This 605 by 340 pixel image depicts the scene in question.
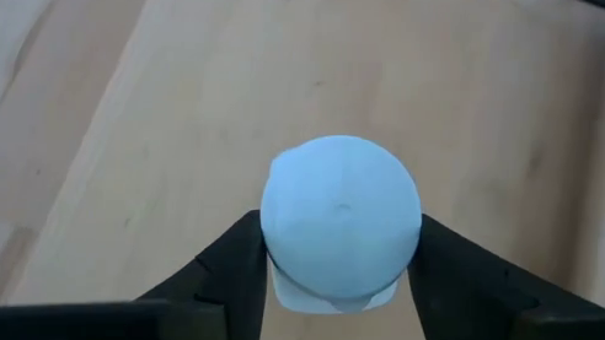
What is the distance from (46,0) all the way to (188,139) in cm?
11.5

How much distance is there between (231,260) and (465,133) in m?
0.182

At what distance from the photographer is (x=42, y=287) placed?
7.63 inches

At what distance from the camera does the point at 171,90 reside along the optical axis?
21.6 centimetres

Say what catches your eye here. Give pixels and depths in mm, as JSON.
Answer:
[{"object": "small white-capped white medicine bottle", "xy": [340, 220], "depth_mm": 91}]

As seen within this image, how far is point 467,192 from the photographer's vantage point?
215mm

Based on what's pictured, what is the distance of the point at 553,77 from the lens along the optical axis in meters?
0.231

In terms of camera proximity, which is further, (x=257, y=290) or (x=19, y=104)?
(x=19, y=104)

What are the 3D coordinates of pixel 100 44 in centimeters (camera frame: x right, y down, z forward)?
(-11.1, -6.9, 21.8)

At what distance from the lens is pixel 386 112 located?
8.70 inches

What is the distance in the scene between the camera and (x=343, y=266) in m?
0.089

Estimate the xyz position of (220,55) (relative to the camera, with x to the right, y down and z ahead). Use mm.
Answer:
(-46, -64, 222)

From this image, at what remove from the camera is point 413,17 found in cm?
23.3

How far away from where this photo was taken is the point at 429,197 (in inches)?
8.40

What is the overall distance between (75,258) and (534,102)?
0.262m

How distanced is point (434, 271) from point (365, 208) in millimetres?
20

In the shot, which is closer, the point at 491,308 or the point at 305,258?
the point at 491,308

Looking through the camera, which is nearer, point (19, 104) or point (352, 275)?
point (352, 275)
